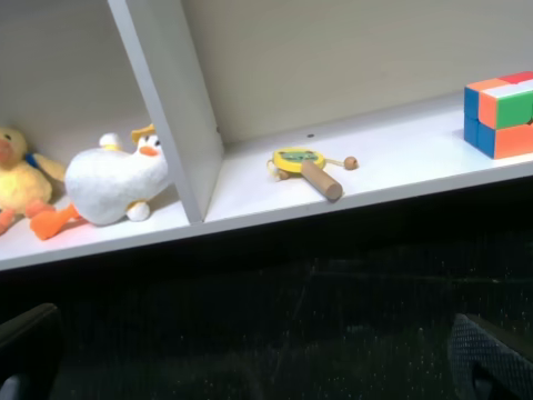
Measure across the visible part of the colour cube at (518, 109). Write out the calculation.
Physical size: about 6.9 cm
Edge pixels: (518, 73), (518, 155)
Apparent size = 155 - 73 = 82 px
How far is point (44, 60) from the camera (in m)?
0.410
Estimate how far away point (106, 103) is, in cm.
42.9
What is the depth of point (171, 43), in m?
0.334
